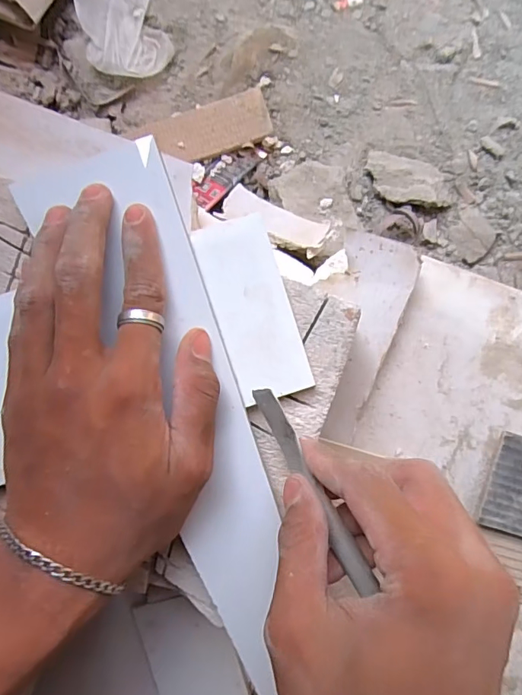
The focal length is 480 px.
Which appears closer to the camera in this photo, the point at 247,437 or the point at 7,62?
the point at 247,437

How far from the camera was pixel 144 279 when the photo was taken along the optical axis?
23.2 cm

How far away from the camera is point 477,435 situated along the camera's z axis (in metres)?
0.337

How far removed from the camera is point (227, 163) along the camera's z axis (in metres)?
0.460

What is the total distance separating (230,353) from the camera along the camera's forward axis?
0.830 ft

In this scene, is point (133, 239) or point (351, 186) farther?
point (351, 186)

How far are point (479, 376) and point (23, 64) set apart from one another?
0.516 m

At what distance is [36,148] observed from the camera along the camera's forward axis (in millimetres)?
342

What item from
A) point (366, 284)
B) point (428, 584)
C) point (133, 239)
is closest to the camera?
point (428, 584)

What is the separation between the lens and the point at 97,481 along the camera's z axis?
204 mm

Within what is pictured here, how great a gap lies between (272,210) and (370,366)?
17.7 cm

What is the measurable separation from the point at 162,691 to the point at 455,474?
0.857 ft

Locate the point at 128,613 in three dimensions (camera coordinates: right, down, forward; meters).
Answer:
(-0.096, 0.193, 0.346)

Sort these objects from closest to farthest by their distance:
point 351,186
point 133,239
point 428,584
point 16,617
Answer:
1. point 428,584
2. point 16,617
3. point 133,239
4. point 351,186

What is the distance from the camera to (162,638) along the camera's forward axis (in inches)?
13.51

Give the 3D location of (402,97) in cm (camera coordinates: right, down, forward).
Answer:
(13.5, -23.9, 45.7)

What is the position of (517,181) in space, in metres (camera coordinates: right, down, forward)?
(0.243, -0.157, 0.452)

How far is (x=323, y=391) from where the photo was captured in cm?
26.2

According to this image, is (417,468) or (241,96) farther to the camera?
(241,96)

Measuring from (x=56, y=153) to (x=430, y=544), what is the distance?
34.0cm

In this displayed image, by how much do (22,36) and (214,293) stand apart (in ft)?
1.371

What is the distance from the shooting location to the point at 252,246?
10.05 inches

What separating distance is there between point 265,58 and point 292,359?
1.137 feet
